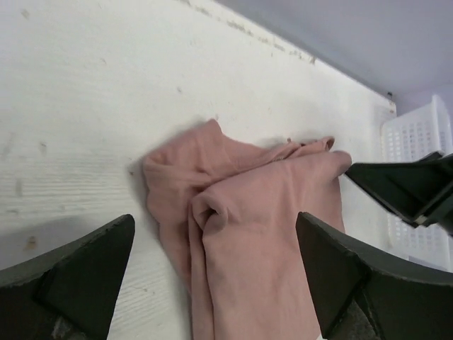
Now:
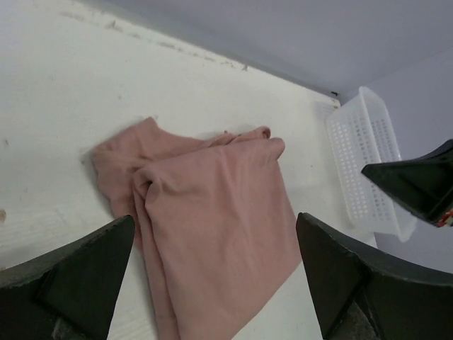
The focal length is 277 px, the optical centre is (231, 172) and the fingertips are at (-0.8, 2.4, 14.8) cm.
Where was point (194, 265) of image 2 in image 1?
[247, 311]
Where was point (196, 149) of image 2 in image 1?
[260, 163]
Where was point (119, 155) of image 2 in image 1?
[176, 170]
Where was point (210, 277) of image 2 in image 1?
[261, 323]
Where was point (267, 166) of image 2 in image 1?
[330, 186]
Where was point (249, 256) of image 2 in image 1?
[301, 294]
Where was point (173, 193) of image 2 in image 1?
[234, 223]
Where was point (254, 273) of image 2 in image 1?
[304, 312]
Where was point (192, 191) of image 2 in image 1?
[254, 219]
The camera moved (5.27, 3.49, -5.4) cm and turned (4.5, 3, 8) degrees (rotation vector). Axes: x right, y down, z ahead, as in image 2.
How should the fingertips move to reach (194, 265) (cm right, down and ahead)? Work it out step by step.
Match in image 1: (247, 311)
Lens distortion: small
Corrected for the turn = (247, 311) rotated by (-4.5, -3, -8) degrees = (254, 336)
Disparity in y = 336 - 265 = 71 px
Pixels from centre = 336 - 172 = 164 px
Depth = (focal length * move down - pixels from centre * move ahead) / disparity = (277 * 3.49 - 164 * (-5.4)) / 71 = (966.73 - (-885.6)) / 71 = 1852.33 / 71 = 26.1 cm
Right of the camera = (x - centre x) * depth / focal length = (194 - 231) * 26.1 / 277 = -3.5 cm
Down from the camera = (y - centre y) * depth / focal length = (265 - 172) * 26.1 / 277 = 8.8 cm
From the fingertips = (right, down, depth) - fingertips = (-3.5, 8.8, 26.1) - (-0.8, 2.4, 14.8) = (-2.7, 6.4, 11.3) cm
Would closing now pinch that exact spot? no
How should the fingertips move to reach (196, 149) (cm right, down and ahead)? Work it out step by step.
Match in image 1: (260, 163)
Lens distortion: small
Corrected for the turn = (260, 163) rotated by (-4.5, -3, -8) degrees = (245, 182)
Disparity in x = 245 - 196 = 49 px
Pixels from centre = 245 - 231 = 14 px
Depth = (focal length * move right - pixels from centre * move ahead) / disparity = (277 * 5.27 - 14 * (-5.4)) / 49 = (1459.79 - (-75.6)) / 49 = 1535.39 / 49 = 31.3 cm
Right of the camera = (x - centre x) * depth / focal length = (196 - 231) * 31.3 / 277 = -4.0 cm
Down from the camera = (y - centre y) * depth / focal length = (149 - 172) * 31.3 / 277 = -2.6 cm
From the fingertips = (right, down, depth) - fingertips = (-4.0, -2.6, 31.3) - (-0.8, 2.4, 14.8) = (-3.2, -5.0, 16.5) cm
Would closing now pinch that exact spot? no
